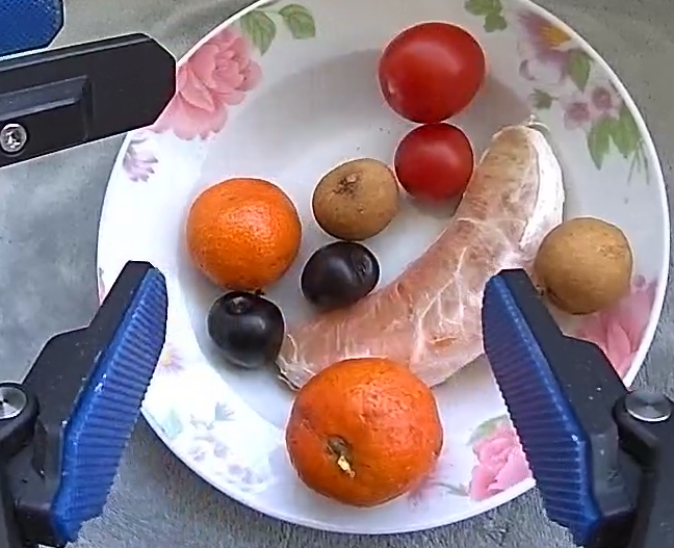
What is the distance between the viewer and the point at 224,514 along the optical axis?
21.1 centimetres

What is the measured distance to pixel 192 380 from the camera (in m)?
0.202

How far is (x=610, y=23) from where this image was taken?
206 mm

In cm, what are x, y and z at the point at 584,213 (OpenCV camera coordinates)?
(7.5, -1.6, 18.3)

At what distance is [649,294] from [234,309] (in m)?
0.122

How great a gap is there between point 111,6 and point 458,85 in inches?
6.76

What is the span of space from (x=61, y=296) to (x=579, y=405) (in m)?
0.214

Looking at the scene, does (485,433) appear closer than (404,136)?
Yes

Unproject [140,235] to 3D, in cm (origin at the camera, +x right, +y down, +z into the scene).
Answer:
(-6.6, -1.1, 21.1)

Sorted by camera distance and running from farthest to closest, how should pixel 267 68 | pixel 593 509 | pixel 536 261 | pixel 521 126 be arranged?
pixel 267 68 → pixel 521 126 → pixel 536 261 → pixel 593 509

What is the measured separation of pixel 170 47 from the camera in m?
0.249

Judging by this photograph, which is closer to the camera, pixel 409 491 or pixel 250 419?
pixel 409 491

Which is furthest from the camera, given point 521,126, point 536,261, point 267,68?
point 267,68

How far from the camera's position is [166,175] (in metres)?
0.214

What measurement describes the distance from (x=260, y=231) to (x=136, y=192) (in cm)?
5.2

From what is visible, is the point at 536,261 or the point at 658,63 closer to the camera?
the point at 536,261

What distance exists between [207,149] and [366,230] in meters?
0.066

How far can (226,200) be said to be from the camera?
7.71 inches

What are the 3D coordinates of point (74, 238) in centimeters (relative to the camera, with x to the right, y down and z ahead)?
(-10.6, -1.1, 24.6)

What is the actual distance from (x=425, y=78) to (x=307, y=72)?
50 mm

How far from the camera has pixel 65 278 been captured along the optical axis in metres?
0.244

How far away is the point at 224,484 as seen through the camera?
184 mm

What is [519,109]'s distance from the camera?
0.641ft
